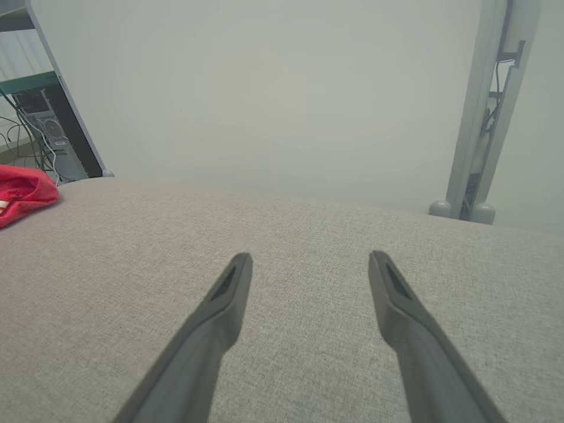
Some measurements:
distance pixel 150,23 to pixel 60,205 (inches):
17.0
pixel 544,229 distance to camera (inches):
18.8
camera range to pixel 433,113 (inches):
18.9
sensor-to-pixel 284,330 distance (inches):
6.9
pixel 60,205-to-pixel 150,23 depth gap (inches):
8.4
